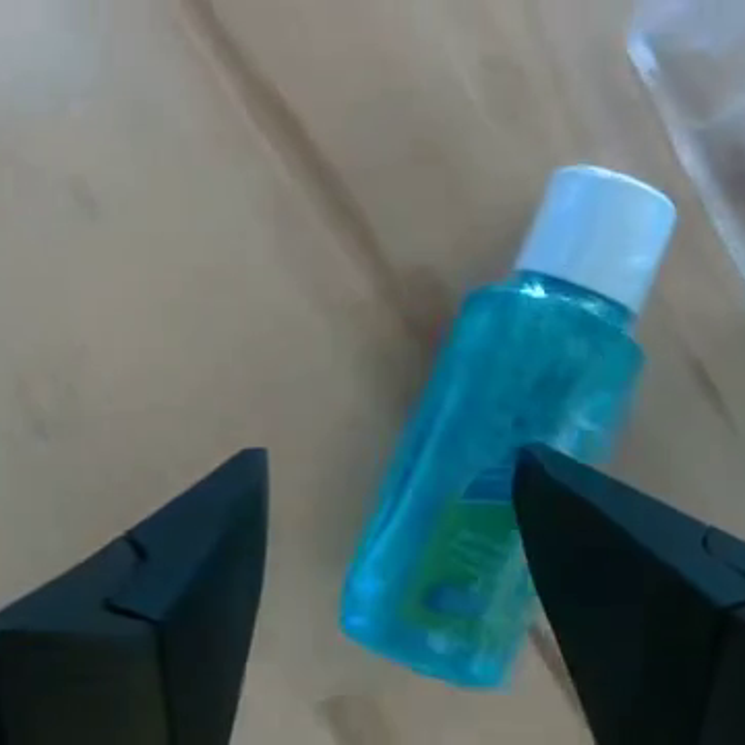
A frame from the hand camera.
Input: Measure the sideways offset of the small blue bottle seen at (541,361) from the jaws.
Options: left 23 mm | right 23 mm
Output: right 23 mm
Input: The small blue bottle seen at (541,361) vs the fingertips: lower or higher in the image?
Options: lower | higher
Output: higher
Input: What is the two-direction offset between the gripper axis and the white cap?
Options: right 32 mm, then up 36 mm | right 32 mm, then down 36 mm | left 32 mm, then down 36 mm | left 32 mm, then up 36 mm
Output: right 32 mm, then up 36 mm
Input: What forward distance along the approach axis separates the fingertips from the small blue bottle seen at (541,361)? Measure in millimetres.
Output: 10 mm
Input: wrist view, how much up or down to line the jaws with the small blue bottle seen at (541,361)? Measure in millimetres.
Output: up 17 mm
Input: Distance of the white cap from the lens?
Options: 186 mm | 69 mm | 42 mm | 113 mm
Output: 113 mm
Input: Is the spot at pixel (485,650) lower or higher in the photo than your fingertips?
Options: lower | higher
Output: lower
